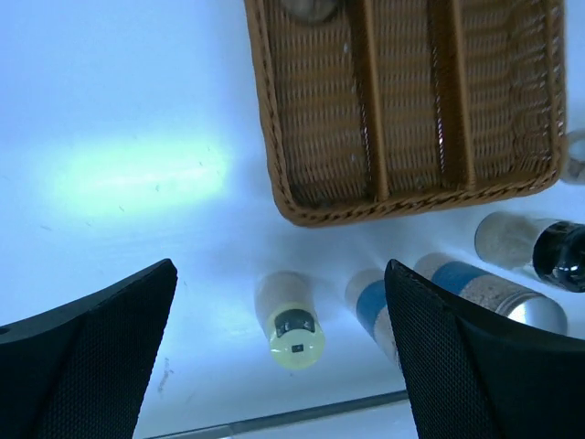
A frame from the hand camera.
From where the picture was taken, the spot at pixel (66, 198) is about 0.349 m away.
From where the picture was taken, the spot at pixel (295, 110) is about 0.361 m away.
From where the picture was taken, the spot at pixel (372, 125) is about 0.337 m away.
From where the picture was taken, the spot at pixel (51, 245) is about 0.353 m away.
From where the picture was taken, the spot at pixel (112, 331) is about 0.098 m away.
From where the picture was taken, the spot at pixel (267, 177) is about 0.373 m away.
